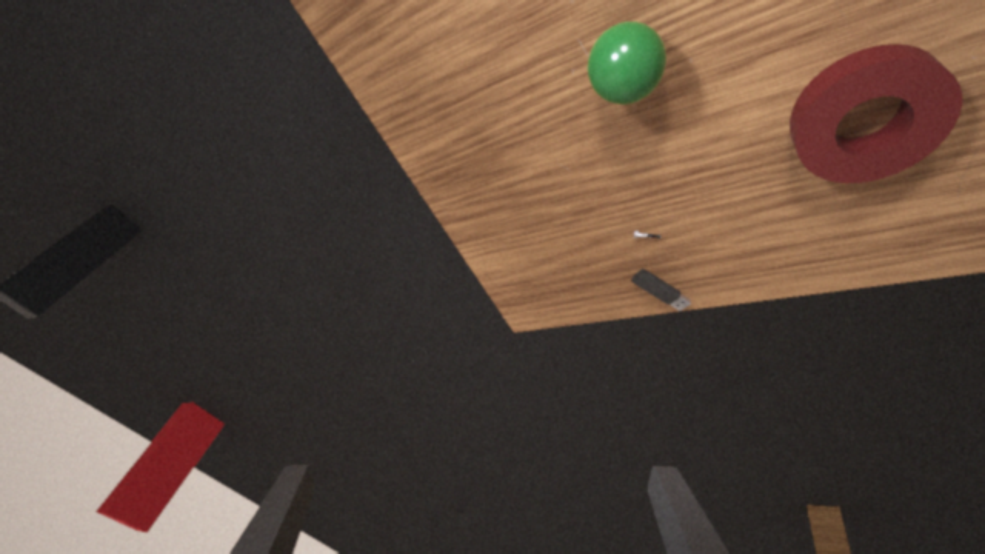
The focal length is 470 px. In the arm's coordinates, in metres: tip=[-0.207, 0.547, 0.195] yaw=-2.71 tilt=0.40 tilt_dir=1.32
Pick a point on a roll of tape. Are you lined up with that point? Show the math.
Roll of tape: at (896, 136)
Going straight down, the gripper lands at: (589, 81)
Gap right in the image ≈ 0.161 m
Gap up in the image ≈ -0.002 m
Image right, in the arm's axes = (cos(yaw), sin(yaw)) = (cos(-2.71), sin(-2.71)) = (-0.908, -0.418)
Image up, in the arm's axes = (-sin(yaw), cos(yaw)) = (0.418, -0.908)
Move = gap right × image right + gap up × image up = 0.161 × (-0.908, -0.418) + (-0.002) × (0.418, -0.908) = (-0.147, -0.065) m
New position = tip + move = (-0.207, 0.547) + (-0.147, -0.065) = (-0.354, 0.482) m
Length of the move = √((-0.147)² + (-0.065)²) = 0.161 m
Lined up (within 0.02 m)? 0.161 ≥ 0.02, so no
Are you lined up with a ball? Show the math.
Ball: at (627, 62)
Going straight down, the gripper lands at: (589, 81)
Gap right in the image ≈ 0.018 m
Gap up in the image ≈ 0.027 m
Image right, in the arm's axes = (cos(yaw), sin(yaw)) = (cos(-2.71), sin(-2.71)) = (-0.908, -0.418)
Image up, in the arm's axes = (-sin(yaw), cos(yaw)) = (0.418, -0.908)
Move = gap right × image right + gap up × image up = 0.018 × (-0.908, -0.418) + 0.027 × (0.418, -0.908) = (-0.005, -0.032) m
New position = tip + move = (-0.207, 0.547) + (-0.005, -0.032) = (-0.212, 0.515) m
Length of the move = √((-0.005)² + (-0.032)²) = 0.032 m
Lined up (within 0.02 m)? 0.032 ≥ 0.02, so no
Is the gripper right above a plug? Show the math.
Plug: at (661, 290)
Going straight down, the gripper lands at: (589, 81)
Gap right in the image ≈ 0.082 m
Gap up in the image ≈ -0.149 m
Image right, in the arm's axes = (cos(yaw), sin(yaw)) = (cos(-2.71), sin(-2.71)) = (-0.908, -0.418)
Image up, in the arm's axes = (-sin(yaw), cos(yaw)) = (0.418, -0.908)
Move = gap right × image right + gap up × image up = 0.082 × (-0.908, -0.418) + (-0.149) × (0.418, -0.908) = (-0.137, 0.101) m
New position = tip + move = (-0.207, 0.547) + (-0.137, 0.101) = (-0.344, 0.648) m
Length of the move = √((-0.137)² + 0.101²) = 0.170 m
Lined up (within 0.02 m)? 0.170 ≥ 0.02, so no
